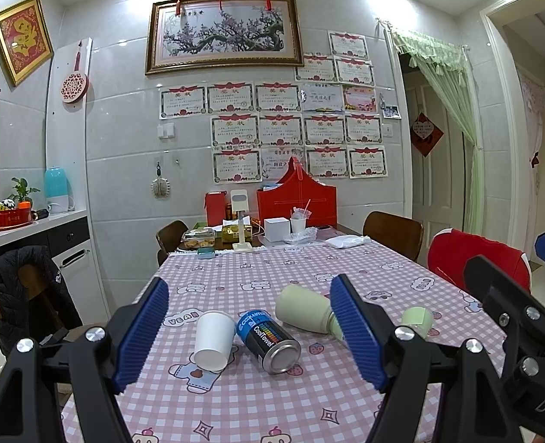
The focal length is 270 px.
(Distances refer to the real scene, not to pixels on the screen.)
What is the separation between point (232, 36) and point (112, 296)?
1850 mm

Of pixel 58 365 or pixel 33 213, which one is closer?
pixel 58 365

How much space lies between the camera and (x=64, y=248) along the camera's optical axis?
3.633 ft

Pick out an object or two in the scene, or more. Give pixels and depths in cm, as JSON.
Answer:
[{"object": "blue can", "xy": [267, 338], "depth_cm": 36.6}, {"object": "white paper cup", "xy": [213, 340], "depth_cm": 37.3}]

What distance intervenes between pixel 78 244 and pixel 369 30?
2.377m

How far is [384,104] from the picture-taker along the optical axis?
1539 mm

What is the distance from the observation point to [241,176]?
1.496 meters

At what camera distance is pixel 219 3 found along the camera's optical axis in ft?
4.138

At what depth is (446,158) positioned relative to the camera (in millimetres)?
2019

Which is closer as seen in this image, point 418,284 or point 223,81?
point 418,284

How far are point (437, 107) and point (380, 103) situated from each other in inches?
38.10

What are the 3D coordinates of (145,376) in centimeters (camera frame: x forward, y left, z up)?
(33.5, 19.3, -24.9)

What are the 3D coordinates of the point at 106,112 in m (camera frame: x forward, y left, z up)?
(1.305, 1.008, 0.670)

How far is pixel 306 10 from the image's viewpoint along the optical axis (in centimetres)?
135.6

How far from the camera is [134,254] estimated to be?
4.849ft

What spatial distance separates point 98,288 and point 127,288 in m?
0.206

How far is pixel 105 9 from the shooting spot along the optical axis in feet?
3.736

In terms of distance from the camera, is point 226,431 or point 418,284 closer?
point 226,431
